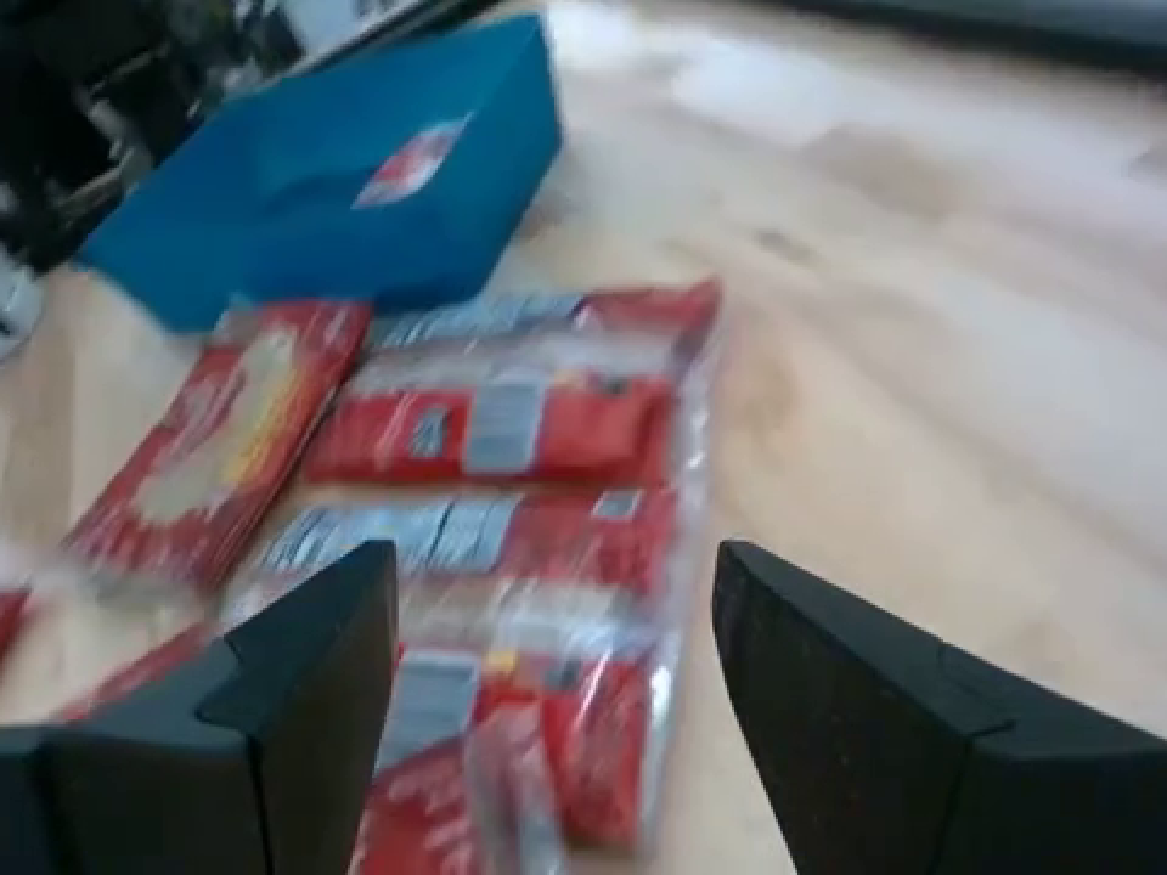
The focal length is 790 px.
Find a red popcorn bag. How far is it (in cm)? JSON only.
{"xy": [161, 535], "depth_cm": 31.2}
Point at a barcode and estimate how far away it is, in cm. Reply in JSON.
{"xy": [511, 402], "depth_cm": 28.5}
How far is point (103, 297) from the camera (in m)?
0.594
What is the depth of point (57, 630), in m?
0.327
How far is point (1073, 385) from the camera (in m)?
0.229
